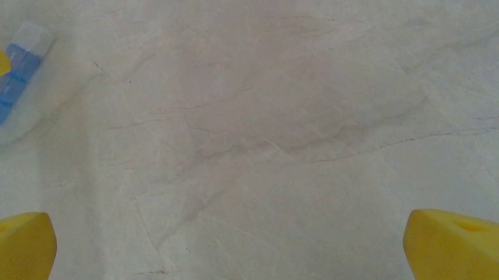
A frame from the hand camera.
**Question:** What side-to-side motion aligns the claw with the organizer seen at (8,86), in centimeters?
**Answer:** 22.6 centimetres left

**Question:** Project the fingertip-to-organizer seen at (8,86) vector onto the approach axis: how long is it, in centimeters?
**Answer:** about 26.5 centimetres

